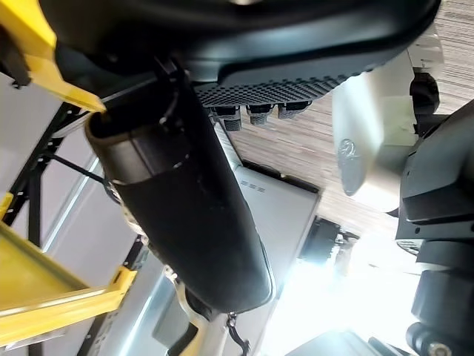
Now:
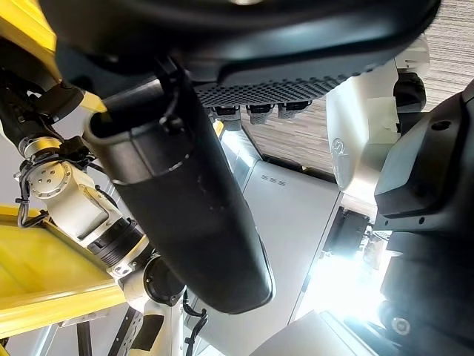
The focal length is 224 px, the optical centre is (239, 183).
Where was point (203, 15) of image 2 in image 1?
on the gripper
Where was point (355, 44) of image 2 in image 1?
on the gripper
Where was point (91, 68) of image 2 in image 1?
on the gripper
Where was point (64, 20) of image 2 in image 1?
on the gripper
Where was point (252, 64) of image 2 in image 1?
on the gripper
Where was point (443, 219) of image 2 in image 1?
out of view
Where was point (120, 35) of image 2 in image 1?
on the gripper
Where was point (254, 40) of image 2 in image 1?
on the gripper
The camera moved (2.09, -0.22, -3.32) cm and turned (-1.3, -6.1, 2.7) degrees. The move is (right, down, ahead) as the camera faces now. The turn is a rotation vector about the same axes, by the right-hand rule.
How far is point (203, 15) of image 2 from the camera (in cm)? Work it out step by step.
Same point in image 1: it moves with the camera, so can't triangulate
Depth by eye ~ 4.2 cm
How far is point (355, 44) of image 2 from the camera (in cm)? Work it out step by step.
Same point in image 1: it moves with the camera, so can't triangulate
Depth by eye ~ 4.9 cm
